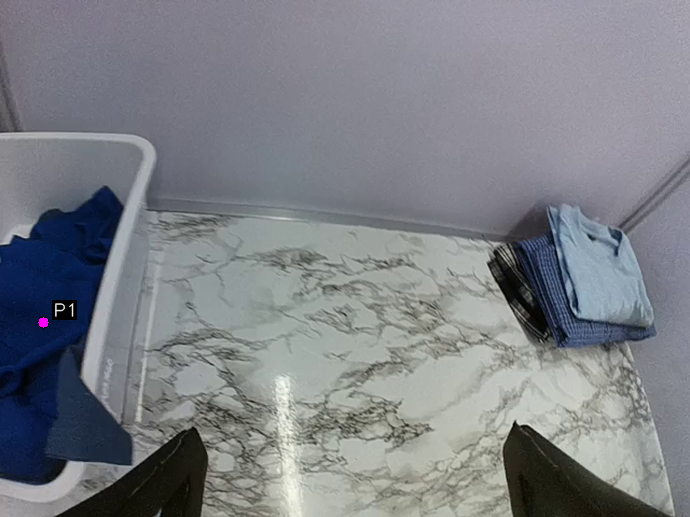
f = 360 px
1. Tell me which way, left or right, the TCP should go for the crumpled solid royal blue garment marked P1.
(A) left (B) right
(A) left
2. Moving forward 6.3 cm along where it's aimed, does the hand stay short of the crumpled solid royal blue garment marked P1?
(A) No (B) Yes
(B) Yes
